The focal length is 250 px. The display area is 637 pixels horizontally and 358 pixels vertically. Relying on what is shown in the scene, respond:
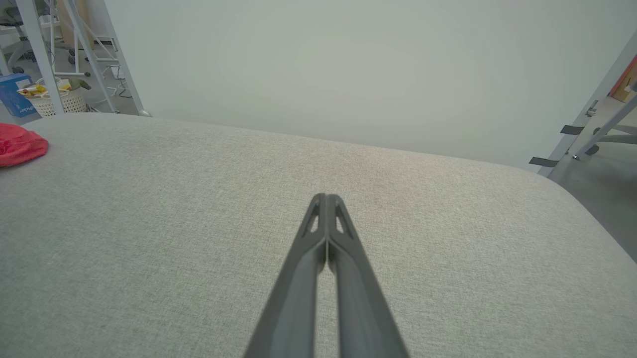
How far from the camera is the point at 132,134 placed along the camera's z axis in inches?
16.82

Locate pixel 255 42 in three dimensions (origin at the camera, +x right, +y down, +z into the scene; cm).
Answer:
(-14.8, -32.7, 58.1)

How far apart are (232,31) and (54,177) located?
1.522 feet

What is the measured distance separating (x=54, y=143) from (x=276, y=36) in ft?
1.556

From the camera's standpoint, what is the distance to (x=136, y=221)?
0.269 metres

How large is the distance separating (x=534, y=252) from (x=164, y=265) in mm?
401

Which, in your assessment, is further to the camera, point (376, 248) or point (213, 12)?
point (213, 12)

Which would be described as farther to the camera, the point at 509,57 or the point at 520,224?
the point at 509,57

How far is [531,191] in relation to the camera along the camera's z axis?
1.244 ft

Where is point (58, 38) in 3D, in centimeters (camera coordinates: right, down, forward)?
(-243.5, -132.3, 215.2)

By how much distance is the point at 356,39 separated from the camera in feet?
1.742

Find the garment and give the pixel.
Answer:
(20, 144)

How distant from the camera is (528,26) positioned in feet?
1.466

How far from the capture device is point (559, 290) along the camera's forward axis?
24.1cm

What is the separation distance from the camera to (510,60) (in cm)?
48.9

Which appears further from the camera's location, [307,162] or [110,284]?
[307,162]

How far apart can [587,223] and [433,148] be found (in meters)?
0.354

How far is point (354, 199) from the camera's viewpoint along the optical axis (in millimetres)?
320
